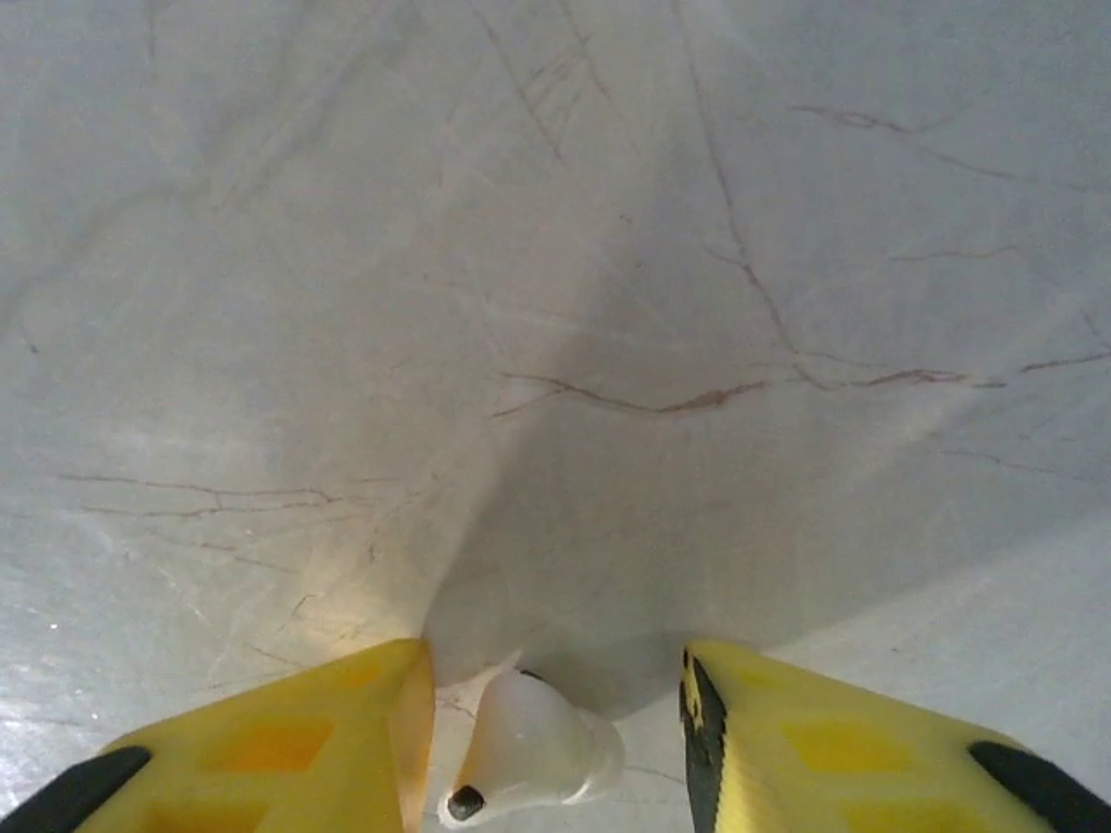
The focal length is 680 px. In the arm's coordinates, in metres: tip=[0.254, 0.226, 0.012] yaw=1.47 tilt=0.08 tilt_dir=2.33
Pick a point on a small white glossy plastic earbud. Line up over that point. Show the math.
Small white glossy plastic earbud: pixel (539, 754)
Where the gripper would land: (558, 676)
Offset right in the image ≈ -0.004 m
Offset up in the image ≈ -0.002 m
Image right, in the arm's axes = (cos(yaw), sin(yaw)) = (cos(1.47), sin(1.47)) = (0.101, 0.995)
Image up, in the arm's axes = (-sin(yaw), cos(yaw)) = (-0.995, 0.101)
Move = offset right * image right + offset up * image up = -0.004 * (0.101, 0.995) + (-0.002) * (-0.995, 0.101) = (0.002, -0.004) m
New position = tip + move = (0.254, 0.226) + (0.002, -0.004) = (0.256, 0.222) m
Distance to move = sqrt(0.002^2 + (-0.004)^2) = 0.004 m
Lined up before moving (within 0.02 m)? 0.004 < 0.02, so yes
